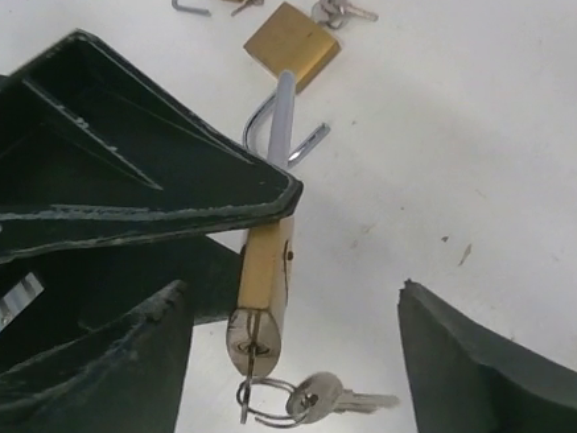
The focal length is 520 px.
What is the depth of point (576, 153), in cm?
31.2
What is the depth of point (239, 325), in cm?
14.2
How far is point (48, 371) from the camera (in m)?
0.08
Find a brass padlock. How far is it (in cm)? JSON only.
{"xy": [289, 42], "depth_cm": 39.9}
